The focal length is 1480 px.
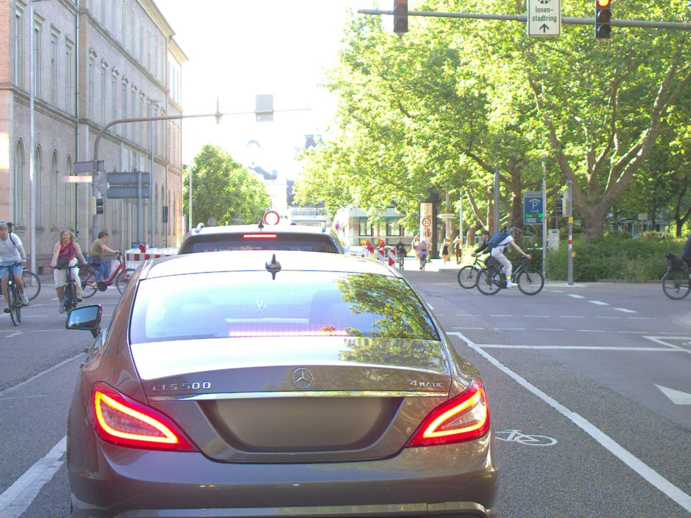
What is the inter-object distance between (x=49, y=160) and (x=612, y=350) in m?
32.3

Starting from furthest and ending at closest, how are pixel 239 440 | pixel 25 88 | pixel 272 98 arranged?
pixel 272 98 → pixel 25 88 → pixel 239 440

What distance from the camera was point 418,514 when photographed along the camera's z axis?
566 cm

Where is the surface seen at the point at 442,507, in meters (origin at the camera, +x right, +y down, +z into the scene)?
(0.37, 0.95, 5.70)

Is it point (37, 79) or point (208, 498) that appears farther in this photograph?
point (37, 79)

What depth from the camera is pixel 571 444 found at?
11.0 m

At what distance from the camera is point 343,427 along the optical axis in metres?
5.74

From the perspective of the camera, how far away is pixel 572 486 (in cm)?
922

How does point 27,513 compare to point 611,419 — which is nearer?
point 27,513

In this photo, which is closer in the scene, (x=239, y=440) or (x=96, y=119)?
(x=239, y=440)

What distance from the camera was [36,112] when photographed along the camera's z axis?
4649 cm

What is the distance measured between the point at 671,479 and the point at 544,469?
2.64 ft

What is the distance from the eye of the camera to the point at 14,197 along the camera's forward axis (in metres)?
44.2

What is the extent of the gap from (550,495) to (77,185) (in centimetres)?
4643

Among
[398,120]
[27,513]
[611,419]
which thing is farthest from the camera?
[398,120]

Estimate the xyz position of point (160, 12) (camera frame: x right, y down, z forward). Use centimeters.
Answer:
(-958, -1266, 7636)

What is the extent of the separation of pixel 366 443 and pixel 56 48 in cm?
4586

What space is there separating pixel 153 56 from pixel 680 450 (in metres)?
64.7

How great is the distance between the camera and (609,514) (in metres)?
8.23

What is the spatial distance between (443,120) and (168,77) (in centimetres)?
1851

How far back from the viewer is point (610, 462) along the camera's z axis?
10.1 metres

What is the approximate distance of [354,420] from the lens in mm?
5758

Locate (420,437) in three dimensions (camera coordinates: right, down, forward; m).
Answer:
(0.29, 0.69, 5.73)
